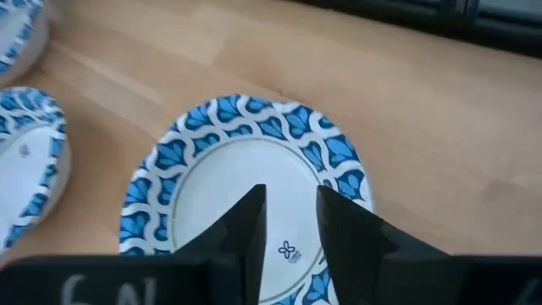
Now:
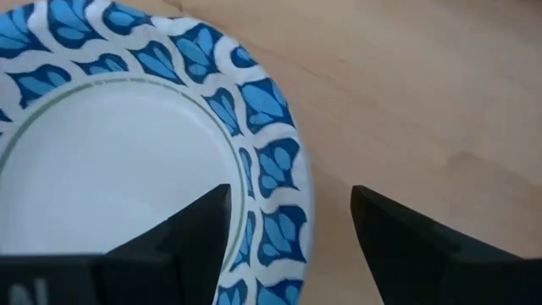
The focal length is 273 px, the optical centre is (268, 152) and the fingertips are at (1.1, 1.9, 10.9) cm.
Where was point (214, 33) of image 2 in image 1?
[308, 109]
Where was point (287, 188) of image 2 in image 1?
[357, 200]
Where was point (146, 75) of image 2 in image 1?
[263, 136]
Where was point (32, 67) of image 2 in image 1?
[203, 134]
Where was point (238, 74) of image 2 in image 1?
[323, 132]
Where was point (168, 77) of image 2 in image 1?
[277, 136]
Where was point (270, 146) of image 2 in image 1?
[345, 175]
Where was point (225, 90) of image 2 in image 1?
[315, 142]
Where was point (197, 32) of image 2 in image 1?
[299, 110]
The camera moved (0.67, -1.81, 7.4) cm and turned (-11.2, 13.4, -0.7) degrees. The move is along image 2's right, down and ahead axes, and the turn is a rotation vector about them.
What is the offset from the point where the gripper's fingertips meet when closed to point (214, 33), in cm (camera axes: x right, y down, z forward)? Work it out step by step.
Same point in image 1: (308, 109)
Lens distortion: small
Without the rotation = (308, 109) rotated by (11.2, -13.4, 0.7) degrees = (245, 52)
Shift in x = 245 - 214 = 31 px
Pixels from centre = 245 - 268 = -23 px
Depth = (focal length * move right - pixels from centre * move ahead) / shift = (273 * 0.67 - (-23) * 7.4) / 31 = (182.91 - (-170.2)) / 31 = 353.11 / 31 = 11.4 cm
Right of the camera = (x - centre x) * depth / focal length = (214 - 268) * 11.4 / 273 = -2.3 cm
Down from the camera = (y - centre y) * depth / focal length = (33 - 152) * 11.4 / 273 = -5.0 cm
Offset = (right, down, depth) - fingertips = (-2.3, -5.0, 11.4) - (1.1, 1.9, 10.9) = (-3.4, -6.9, 0.5) cm
Between the fingers? no
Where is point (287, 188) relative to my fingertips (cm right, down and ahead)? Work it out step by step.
Same point in image 1: (357, 200)
Lens distortion: small
Without the rotation = (357, 200) rotated by (11.2, -13.4, 0.7) degrees = (289, 146)
Shift in y = 146 - 188 = -42 px
Pixels from centre = 146 - 152 = -6 px
Depth = (focal length * move down - pixels from centre * move ahead) / shift = (273 * (-1.81) - (-6) * 7.4) / (-42) = (-494.13 - (-44.4)) / (-42) = -449.73 / (-42) = 10.7 cm
Right of the camera = (x - centre x) * depth / focal length = (287 - 268) * 10.7 / 273 = 0.7 cm
Down from the camera = (y - centre y) * depth / focal length = (188 - 152) * 10.7 / 273 = 1.4 cm
Offset = (right, down, depth) - fingertips = (0.7, 1.4, 10.7) - (1.1, 1.9, 10.9) = (-0.4, -0.5, -0.2) cm
Between the fingers? yes
